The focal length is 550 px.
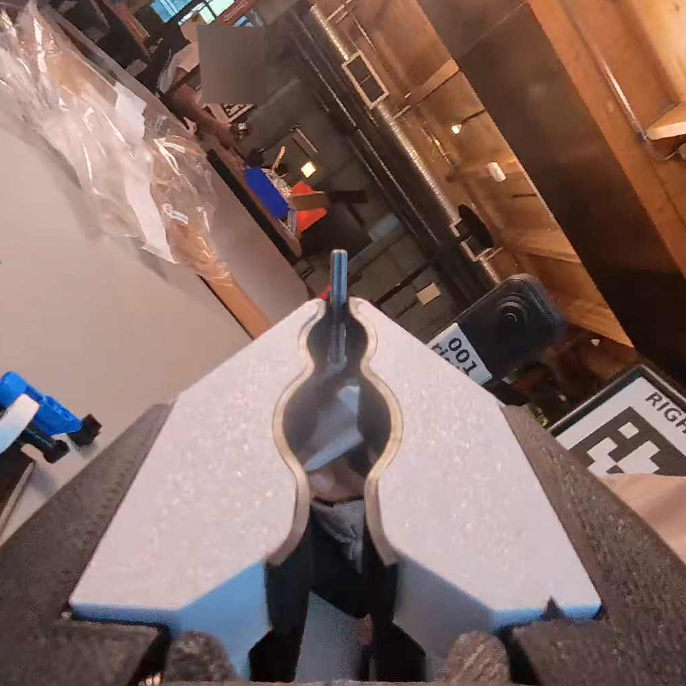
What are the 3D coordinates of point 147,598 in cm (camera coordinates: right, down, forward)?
(-2.3, 3.1, 6.4)

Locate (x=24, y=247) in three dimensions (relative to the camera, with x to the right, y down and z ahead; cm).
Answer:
(-20.8, -6.1, 35.8)

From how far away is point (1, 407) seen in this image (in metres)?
0.213

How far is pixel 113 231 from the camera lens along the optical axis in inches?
20.43

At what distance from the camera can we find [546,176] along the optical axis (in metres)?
4.603

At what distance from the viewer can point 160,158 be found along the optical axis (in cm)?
63.6

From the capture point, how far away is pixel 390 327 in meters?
0.119

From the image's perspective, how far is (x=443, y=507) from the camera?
76 millimetres

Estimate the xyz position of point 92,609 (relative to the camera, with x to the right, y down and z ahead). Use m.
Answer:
(-0.029, 0.031, 0.063)

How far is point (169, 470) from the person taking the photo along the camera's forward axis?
8.2cm

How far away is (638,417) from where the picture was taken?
2.677 ft

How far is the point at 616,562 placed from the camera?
6.9 cm
